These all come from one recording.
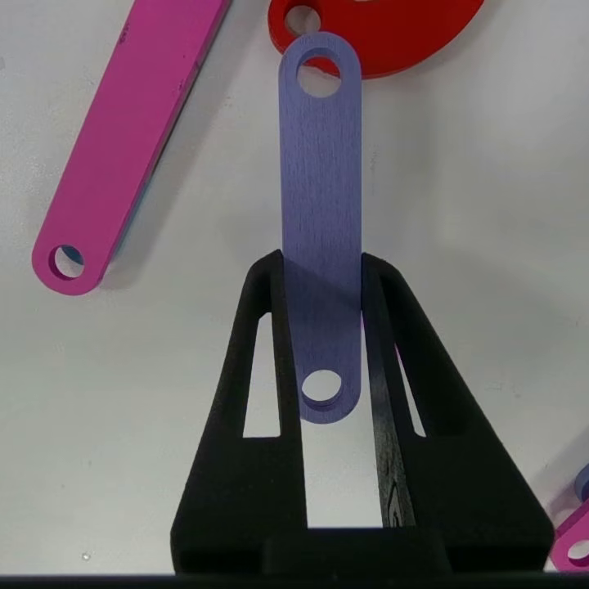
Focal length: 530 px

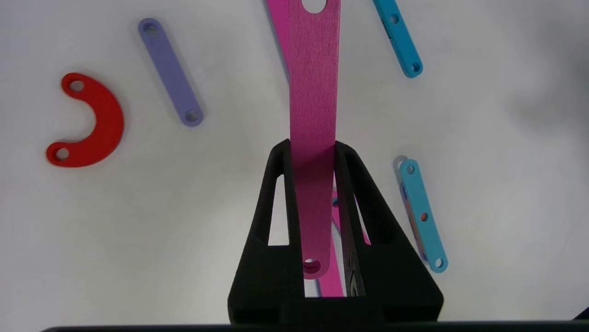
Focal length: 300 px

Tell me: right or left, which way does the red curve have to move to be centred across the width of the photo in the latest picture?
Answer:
right
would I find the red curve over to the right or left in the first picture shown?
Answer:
right
